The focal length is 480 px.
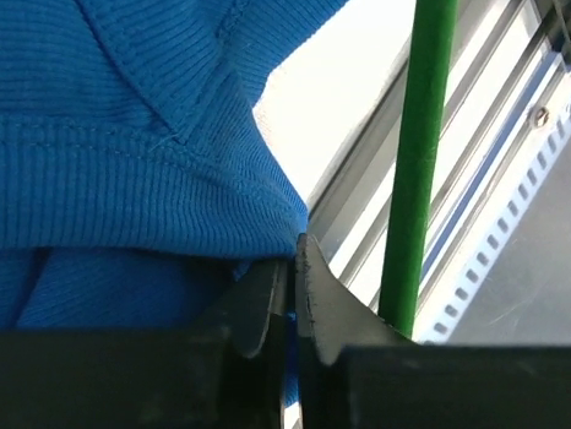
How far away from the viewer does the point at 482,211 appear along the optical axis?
9.74 inches

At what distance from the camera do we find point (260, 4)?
0.123 meters

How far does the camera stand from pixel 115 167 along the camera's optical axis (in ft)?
0.331

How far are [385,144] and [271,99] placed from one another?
0.198ft

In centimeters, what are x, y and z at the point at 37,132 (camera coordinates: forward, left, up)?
(8.9, 4.7, 1.5)

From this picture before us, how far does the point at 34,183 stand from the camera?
0.091 metres

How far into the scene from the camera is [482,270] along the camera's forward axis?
0.273 m

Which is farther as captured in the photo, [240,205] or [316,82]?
[316,82]

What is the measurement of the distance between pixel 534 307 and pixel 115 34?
35.0 cm

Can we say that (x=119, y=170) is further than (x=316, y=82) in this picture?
No

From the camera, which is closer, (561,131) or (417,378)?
(417,378)

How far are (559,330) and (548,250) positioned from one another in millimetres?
125

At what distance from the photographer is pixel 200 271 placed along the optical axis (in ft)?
0.425

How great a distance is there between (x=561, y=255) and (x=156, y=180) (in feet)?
1.097

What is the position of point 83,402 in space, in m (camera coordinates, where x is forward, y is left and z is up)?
(0.032, 0.013, -0.012)

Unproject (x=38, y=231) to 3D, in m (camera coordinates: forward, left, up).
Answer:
(0.094, 0.049, -0.003)

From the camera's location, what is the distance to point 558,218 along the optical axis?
1.045 ft

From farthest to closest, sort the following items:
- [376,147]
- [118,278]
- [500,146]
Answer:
[500,146] → [376,147] → [118,278]

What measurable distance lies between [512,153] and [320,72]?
0.146 meters

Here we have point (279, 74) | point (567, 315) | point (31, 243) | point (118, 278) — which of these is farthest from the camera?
point (567, 315)

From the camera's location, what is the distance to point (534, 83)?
233 millimetres

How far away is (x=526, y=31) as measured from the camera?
0.213 meters

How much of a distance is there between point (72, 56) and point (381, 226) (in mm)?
140
